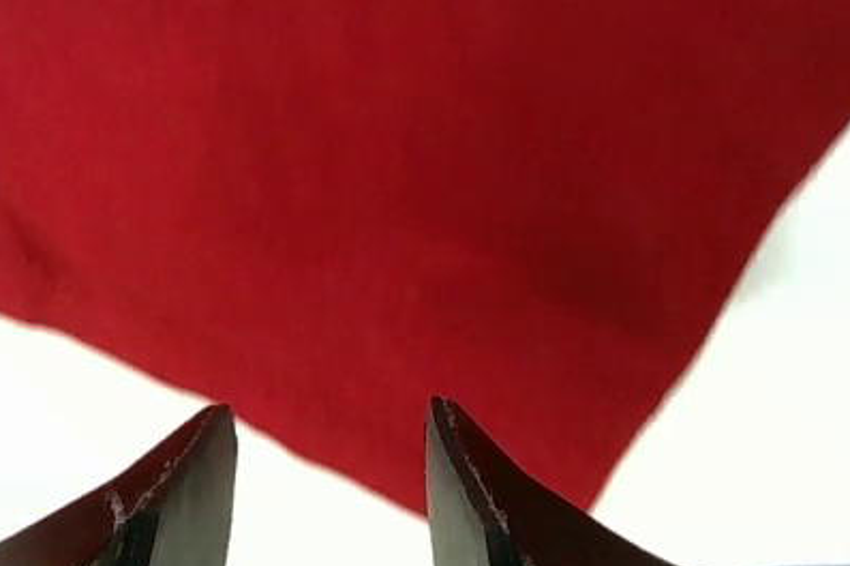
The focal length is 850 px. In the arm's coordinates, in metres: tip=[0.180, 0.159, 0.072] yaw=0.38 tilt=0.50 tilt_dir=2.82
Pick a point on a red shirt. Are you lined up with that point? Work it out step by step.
Red shirt: at (356, 110)
Spot straight below the gripper: (429, 274)
Gap right in the picture ≈ -0.016 m
Gap up in the picture ≈ 0.036 m
Picture right, in the arm's axes = (cos(yaw), sin(yaw)) = (cos(0.38), sin(0.38)) = (0.929, 0.371)
Picture up, in the arm's axes = (-sin(yaw), cos(yaw)) = (-0.371, 0.929)
Move = gap right × picture right + gap up × picture up = -0.016 × (0.929, 0.371) + 0.036 × (-0.371, 0.929) = (-0.028, 0.028) m
Goal = tip + move = (0.180, 0.159) + (-0.028, 0.028) = (0.152, 0.187) m
Distance to move = √((-0.028)² + 0.028²) = 0.040 m
Lined up (within 0.02 m)? 0.040 ≥ 0.02, so no
